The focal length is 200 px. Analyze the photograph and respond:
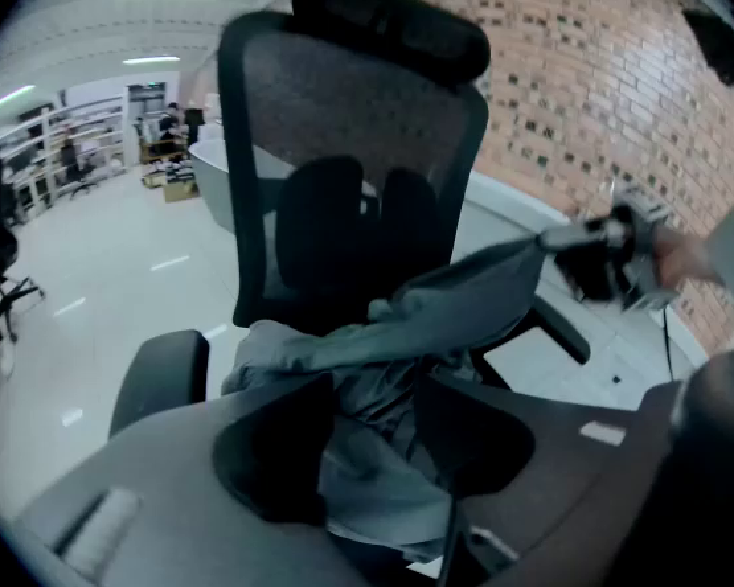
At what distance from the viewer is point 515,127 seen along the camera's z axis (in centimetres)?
55.3

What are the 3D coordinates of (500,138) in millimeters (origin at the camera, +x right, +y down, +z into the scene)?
(576, -670, 612)

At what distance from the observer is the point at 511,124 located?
1.825 feet

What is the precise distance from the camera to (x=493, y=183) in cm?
70.3

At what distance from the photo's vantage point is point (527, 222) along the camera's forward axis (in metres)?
0.637

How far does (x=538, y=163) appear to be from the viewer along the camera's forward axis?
56.8 centimetres

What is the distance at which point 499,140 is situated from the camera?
2.039 ft

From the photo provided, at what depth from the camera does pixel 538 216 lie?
59.5 centimetres

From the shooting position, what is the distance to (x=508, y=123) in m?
0.560

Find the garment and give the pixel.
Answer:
(389, 328)
